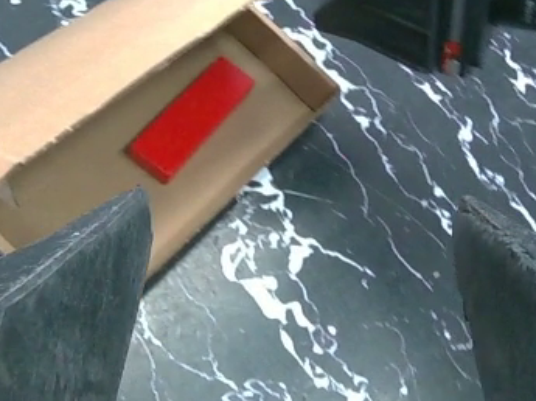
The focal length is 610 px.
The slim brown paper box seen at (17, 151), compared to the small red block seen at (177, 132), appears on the left side in the image.
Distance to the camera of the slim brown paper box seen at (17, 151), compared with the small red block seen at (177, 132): closer.
